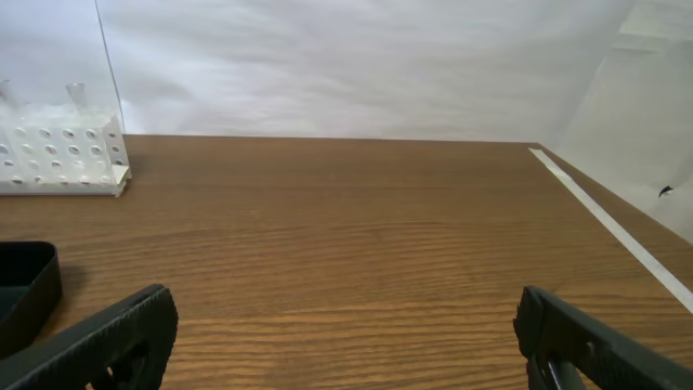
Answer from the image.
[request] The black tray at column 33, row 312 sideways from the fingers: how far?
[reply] Left 9.0 inches.
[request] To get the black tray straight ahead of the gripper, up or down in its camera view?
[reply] Down.
